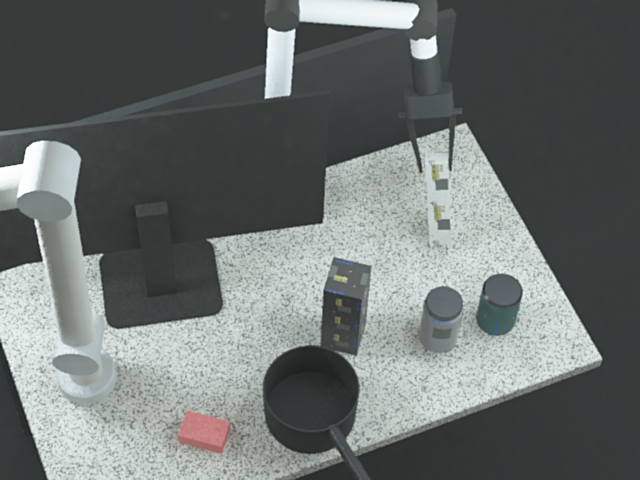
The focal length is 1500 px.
**Question:** Tell me the distance from the viewpoint to the pot located at (313, 402). [m] Round it.
**Answer:** 2.7 m

**Question:** I want to know how far the can located at (499, 304) is from the camera. [m] Round it.
**Answer:** 2.7 m

**Question:** depth from camera for the block located at (204, 432)
[m] Round it.
**Answer:** 2.6 m

**Question:** Estimate the distance between the camera and the box located at (345, 305). [m] Round it.
**Answer:** 2.6 m

